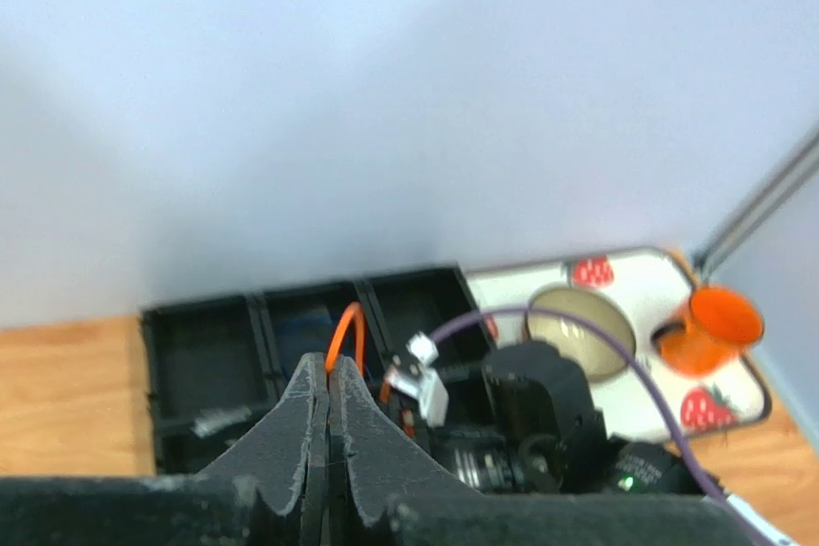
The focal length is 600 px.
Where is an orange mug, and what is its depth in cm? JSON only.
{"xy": [712, 328], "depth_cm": 70.5}
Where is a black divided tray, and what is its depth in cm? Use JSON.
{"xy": [228, 342], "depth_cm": 70.0}
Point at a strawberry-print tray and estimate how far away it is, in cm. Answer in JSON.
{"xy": [720, 401], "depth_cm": 72.1}
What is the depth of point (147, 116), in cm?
49.3
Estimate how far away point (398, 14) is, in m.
0.466
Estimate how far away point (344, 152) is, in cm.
57.3
